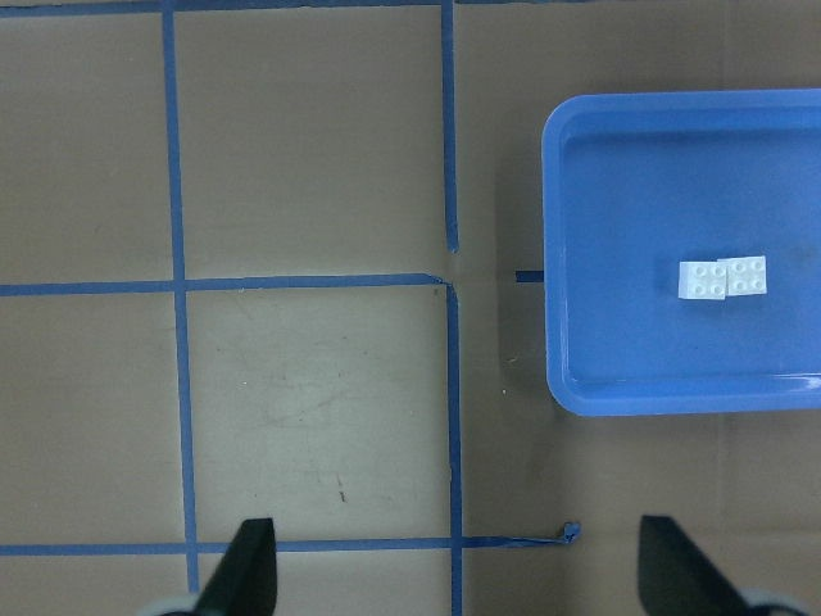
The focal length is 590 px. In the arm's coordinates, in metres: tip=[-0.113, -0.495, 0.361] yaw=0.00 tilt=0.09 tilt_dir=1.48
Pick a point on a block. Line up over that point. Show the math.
Block: pixel (702, 279)
Spot straight below the gripper: (428, 366)
Offset right in the picture ≈ 0.234 m
Offset up in the picture ≈ 0.072 m
Picture right, in the arm's axes = (cos(yaw), sin(yaw)) = (cos(0.00), sin(0.00)) = (1.000, 0.000)
Picture up, in the arm's axes = (-sin(yaw), cos(yaw)) = (0.000, 1.000)
Move = offset right * picture right + offset up * picture up = 0.234 * (1.000, 0.000) + 0.072 * (0.000, 1.000) = (0.234, 0.072) m
Target = tip + move = (-0.113, -0.495) + (0.234, 0.072) = (0.121, -0.423) m
Length of the move = sqrt(0.234^2 + 0.072^2) = 0.245 m
Lined up to begin with (within 0.02 m)? 0.245 >= 0.02, so no
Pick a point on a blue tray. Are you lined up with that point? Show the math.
Blue tray: pixel (660, 180)
Spot straight below the gripper: (428, 366)
Offset right in the picture ≈ 0.206 m
Offset up in the picture ≈ 0.159 m
Picture right, in the arm's axes = (cos(yaw), sin(yaw)) = (cos(0.00), sin(0.00)) = (1.000, 0.000)
Picture up, in the arm's axes = (-sin(yaw), cos(yaw)) = (0.000, 1.000)
Move = offset right * picture right + offset up * picture up = 0.206 * (1.000, 0.000) + 0.159 * (0.000, 1.000) = (0.206, 0.159) m
Target = tip + move = (-0.113, -0.495) + (0.206, 0.159) = (0.093, -0.336) m
Length of the move = sqrt(0.206^2 + 0.159^2) = 0.260 m
Lined up (within 0.02 m)? 0.260 >= 0.02, so no
